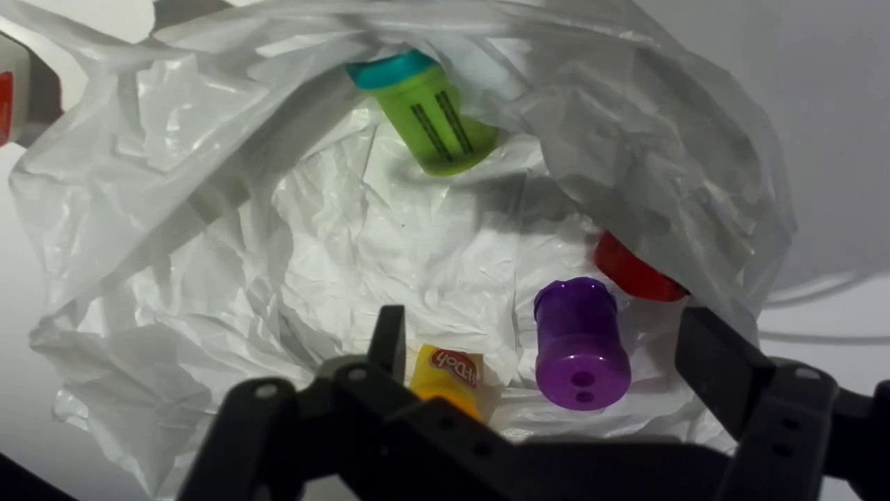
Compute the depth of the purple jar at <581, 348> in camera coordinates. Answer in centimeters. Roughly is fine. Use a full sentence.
The purple jar at <581, 348> sits 24 cm from the camera.
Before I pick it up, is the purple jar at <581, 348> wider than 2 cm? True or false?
True.
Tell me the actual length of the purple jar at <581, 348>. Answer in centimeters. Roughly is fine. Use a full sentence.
The real-world length of the purple jar at <581, 348> comes to approximately 7 cm.
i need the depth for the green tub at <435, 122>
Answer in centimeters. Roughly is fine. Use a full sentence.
Looking through the camera, the green tub at <435, 122> is about 20 cm away.
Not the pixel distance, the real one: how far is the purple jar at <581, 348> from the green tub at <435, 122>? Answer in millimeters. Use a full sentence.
The actual distance between the purple jar at <581, 348> and the green tub at <435, 122> is close to 127 mm.
